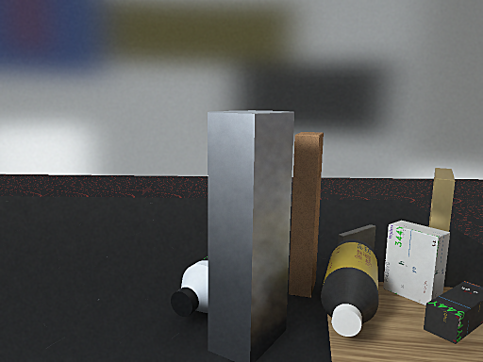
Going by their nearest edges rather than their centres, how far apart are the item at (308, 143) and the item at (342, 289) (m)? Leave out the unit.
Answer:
0.018
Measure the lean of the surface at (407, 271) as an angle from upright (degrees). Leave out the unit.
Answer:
0
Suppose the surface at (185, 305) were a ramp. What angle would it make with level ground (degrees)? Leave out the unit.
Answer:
90
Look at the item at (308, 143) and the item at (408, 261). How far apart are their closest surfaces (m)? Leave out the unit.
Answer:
0.093
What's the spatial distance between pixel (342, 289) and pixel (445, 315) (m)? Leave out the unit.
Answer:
0.115
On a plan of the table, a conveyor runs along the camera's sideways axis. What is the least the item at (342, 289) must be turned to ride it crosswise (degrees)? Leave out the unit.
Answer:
17
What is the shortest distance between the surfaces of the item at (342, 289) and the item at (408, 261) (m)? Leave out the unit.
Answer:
0.010
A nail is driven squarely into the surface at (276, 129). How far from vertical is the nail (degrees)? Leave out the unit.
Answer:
90
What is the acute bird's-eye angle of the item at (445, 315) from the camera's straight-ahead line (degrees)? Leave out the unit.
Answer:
52
